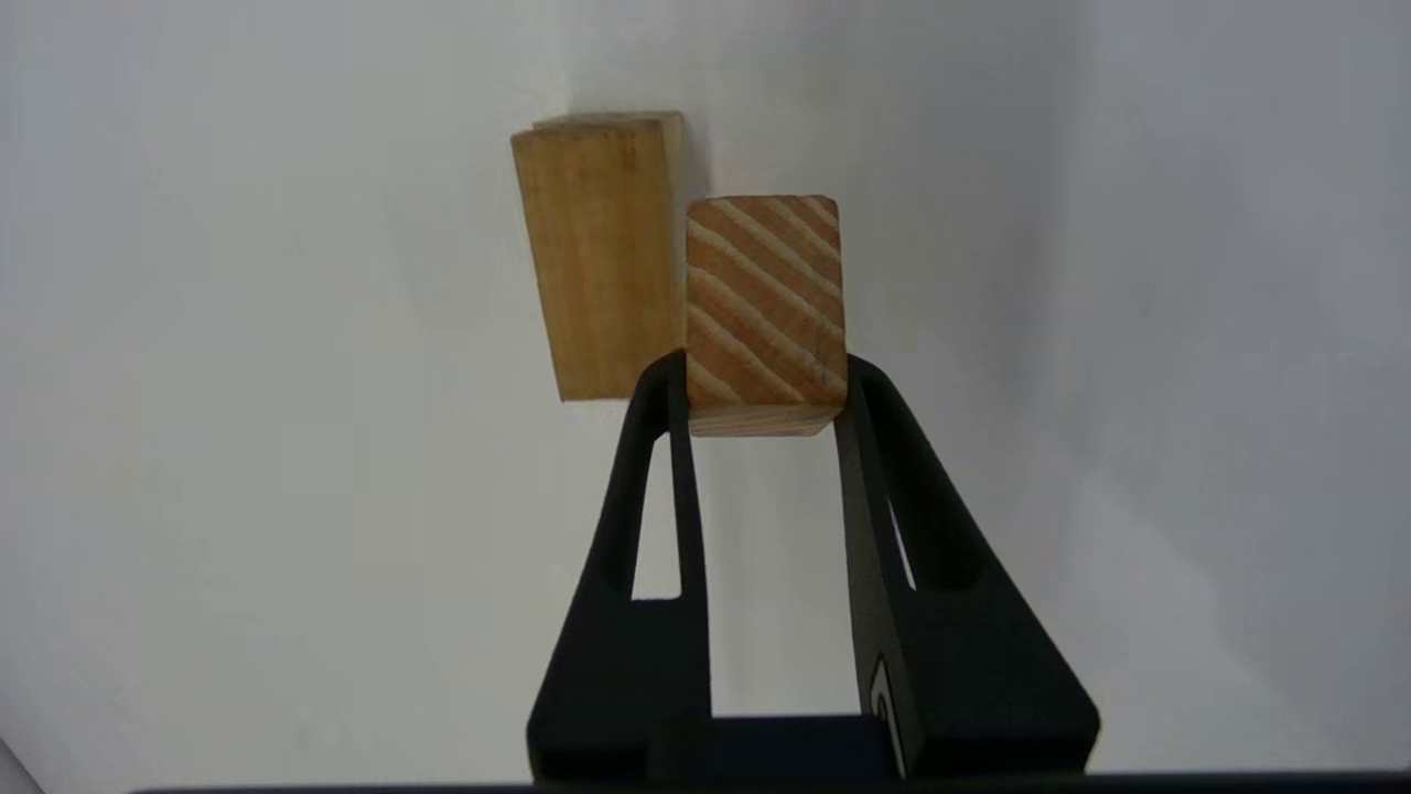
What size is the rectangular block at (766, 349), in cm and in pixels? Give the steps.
Physical span ≈ 3.8 cm
Edge pixels: (766, 196), (766, 435)
Span in pixels = 435 - 196 = 239 px
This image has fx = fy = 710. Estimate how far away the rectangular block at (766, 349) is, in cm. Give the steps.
Depth = focal length * physical span / span in pixels = 710 * 3.8 / 239 = 11.3 cm
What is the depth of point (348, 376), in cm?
21.9
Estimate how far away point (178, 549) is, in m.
0.260
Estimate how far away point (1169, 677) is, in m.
0.243
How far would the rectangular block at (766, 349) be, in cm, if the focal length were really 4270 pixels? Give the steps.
Depth = focal length * physical span / span in pixels = 4270 * 3.8 / 239 = 67.9 cm
